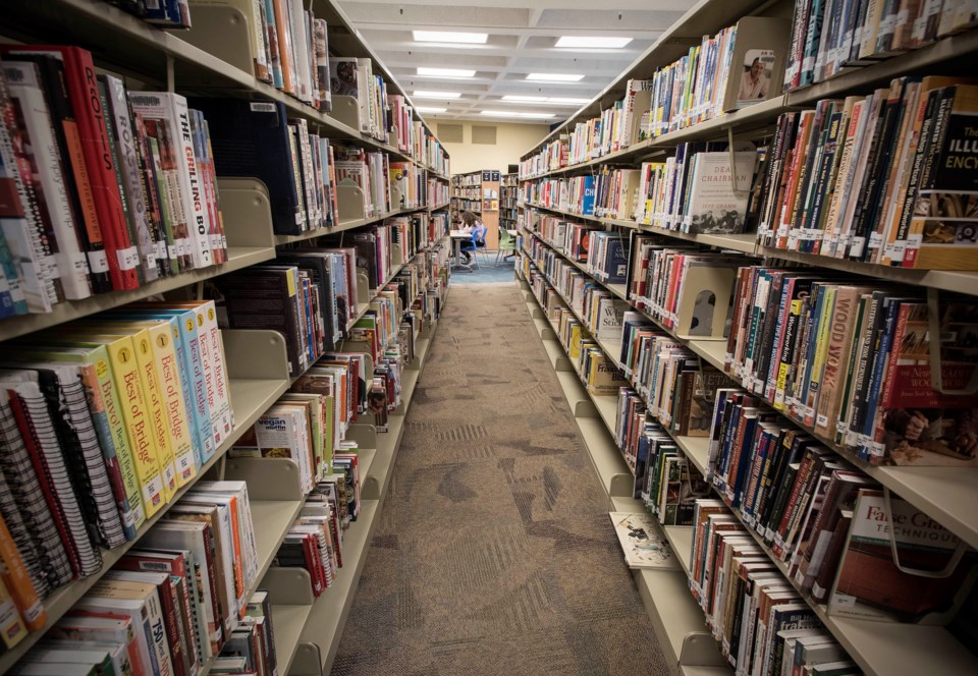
Quick one: is the book cover with house photo at x=719, y=192 under 3.4 inches wide?
[A] No [B] Yes

A

Need the book cover with house photo at x=719, y=192's length.
[A] 8.5 inches [B] 22.2 inches [C] 13.7 inches [D] 5.2 inches

A

Can u tell how long the yellow book at x=134, y=416 is
[A] 9.1 inches [B] 14.7 inches

A

the white book at x=184, y=167 or the book lying flat on shelf nearer to camera
[A] the book lying flat on shelf [B] the white book

B

how long the blue book at x=256, y=152 in real life
[A] 12.2 inches [B] 7.7 inches [C] 29.9 inches [D] 19.1 inches

A

